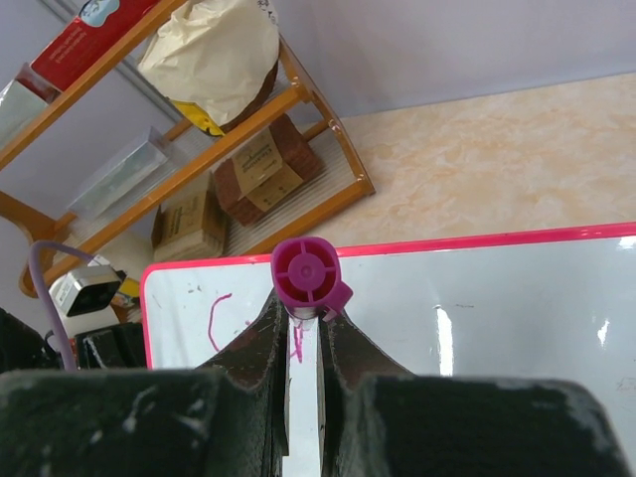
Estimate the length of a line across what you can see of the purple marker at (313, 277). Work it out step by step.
True span ~ 1.7 cm
Edges: (276, 293), (339, 267)
Span in pixels = sqrt((339 - 276)**2 + (293 - 267)**2) = 68 px
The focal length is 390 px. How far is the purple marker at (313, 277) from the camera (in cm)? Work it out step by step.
Depth = focal length * true span / span in pixels = 390 * 1.7 / 68 = 9.8 cm
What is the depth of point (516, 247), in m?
0.182
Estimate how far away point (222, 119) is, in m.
0.444
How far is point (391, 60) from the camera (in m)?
0.522
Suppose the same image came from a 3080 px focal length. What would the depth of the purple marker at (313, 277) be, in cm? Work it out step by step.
Depth = focal length * true span / span in pixels = 3080 * 1.7 / 68 = 77.0 cm
